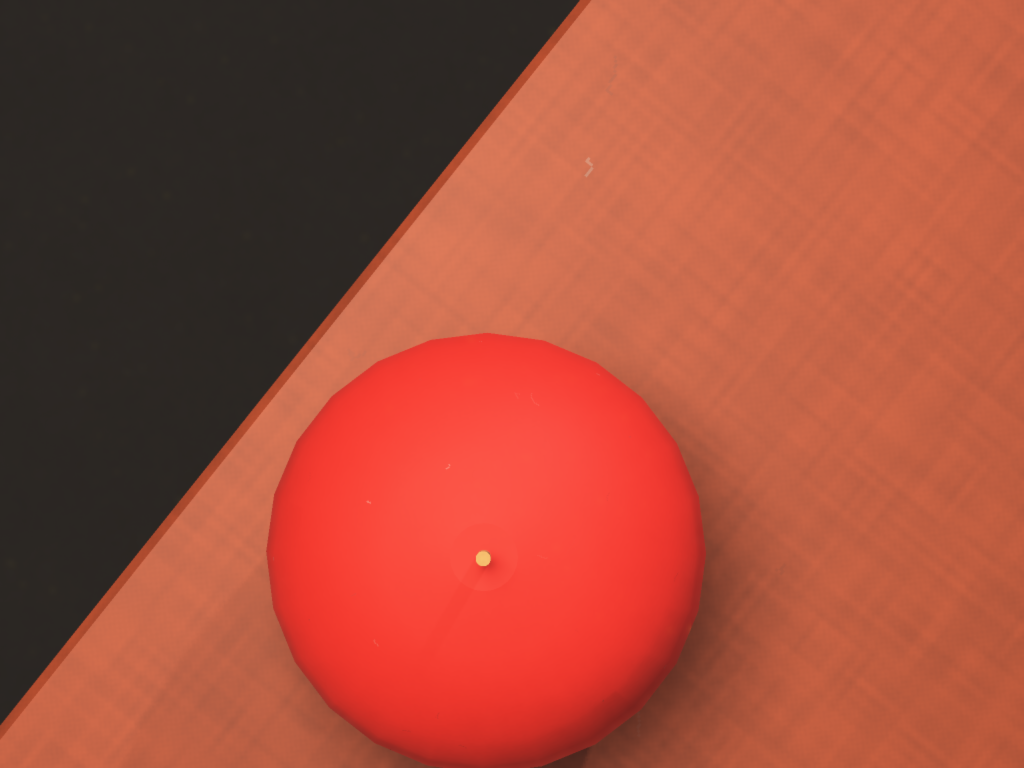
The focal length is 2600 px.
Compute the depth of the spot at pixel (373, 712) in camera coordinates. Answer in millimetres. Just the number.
463
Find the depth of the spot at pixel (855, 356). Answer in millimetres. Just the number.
524
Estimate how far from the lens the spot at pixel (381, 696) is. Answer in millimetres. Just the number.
459
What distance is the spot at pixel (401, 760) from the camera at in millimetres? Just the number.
521
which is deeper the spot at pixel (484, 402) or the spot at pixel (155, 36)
spot at pixel (155, 36)
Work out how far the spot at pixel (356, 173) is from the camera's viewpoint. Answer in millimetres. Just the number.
1350
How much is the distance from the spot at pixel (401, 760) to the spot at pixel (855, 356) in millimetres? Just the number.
122
